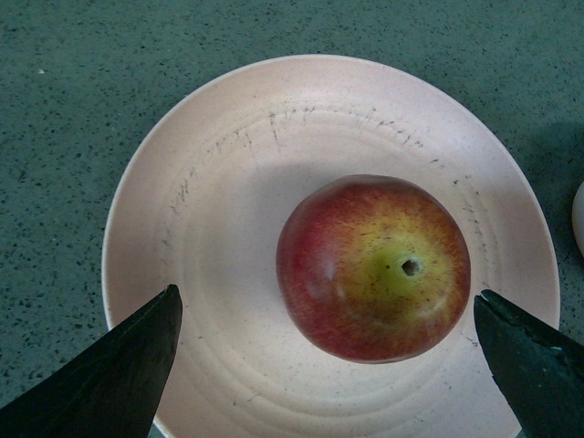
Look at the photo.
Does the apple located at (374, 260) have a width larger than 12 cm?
Nope.
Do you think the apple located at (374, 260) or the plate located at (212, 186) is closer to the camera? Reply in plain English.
Of the plate located at (212, 186) and the apple located at (374, 260), the one nearer the lens is the apple.
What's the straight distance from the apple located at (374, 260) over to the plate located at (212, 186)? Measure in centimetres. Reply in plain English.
The plate located at (212, 186) lies at a distance from the apple located at (374, 260) of about 10.7 cm.
